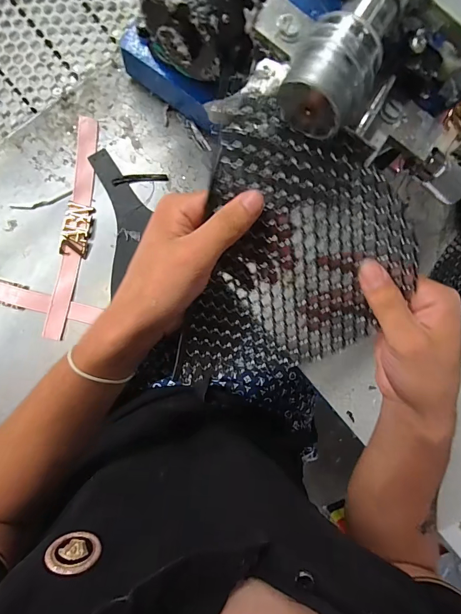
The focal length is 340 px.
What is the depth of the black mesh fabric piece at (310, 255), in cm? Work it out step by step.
Endpoints: (273, 95), (273, 366)
Physical span ~ 18.8 cm
Apparent span = 366 - 95 = 271 px
Depth = focal length * physical span / apparent span = 340 * 18.8 / 271 = 23.6 cm
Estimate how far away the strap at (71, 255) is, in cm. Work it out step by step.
Endpoints: (92, 118), (54, 340)
Physical span ~ 25.9 cm
Apparent span = sqrt((92 - 54)**2 + (340 - 118)**2) = 225 px
Depth = focal length * physical span / apparent span = 340 * 25.9 / 225 = 39.1 cm
